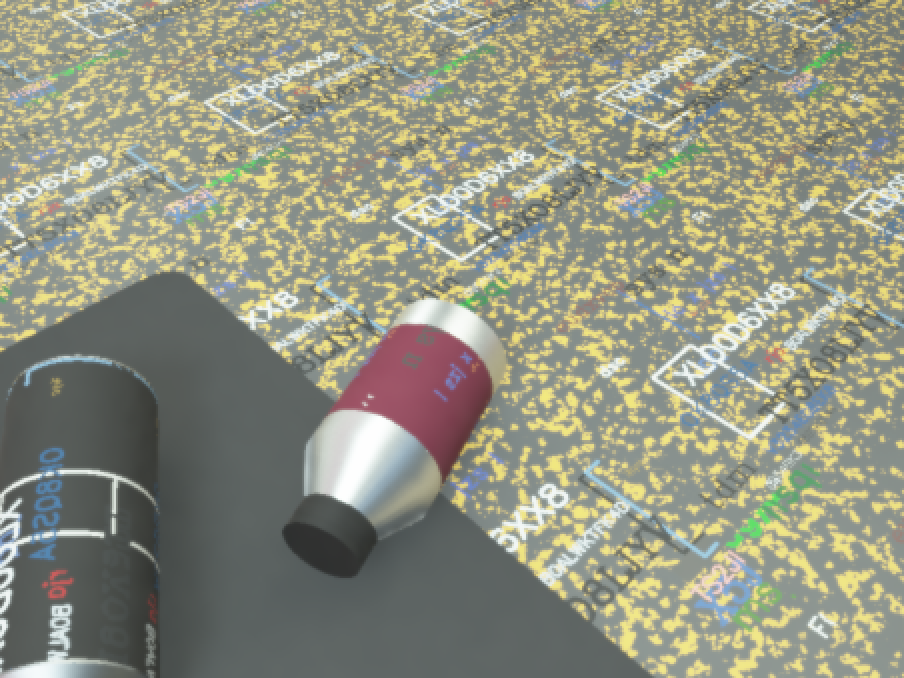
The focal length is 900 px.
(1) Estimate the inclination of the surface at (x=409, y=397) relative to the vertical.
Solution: Roughly 73 deg.
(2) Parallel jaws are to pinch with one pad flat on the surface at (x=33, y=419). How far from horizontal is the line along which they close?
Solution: Roughly 73 deg.
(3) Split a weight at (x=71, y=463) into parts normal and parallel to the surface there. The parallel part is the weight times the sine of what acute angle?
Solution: Roughly 14 deg.
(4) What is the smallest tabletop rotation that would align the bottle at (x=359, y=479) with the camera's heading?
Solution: Roughly 26 deg.
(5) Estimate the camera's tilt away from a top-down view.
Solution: Roughly 47 deg.
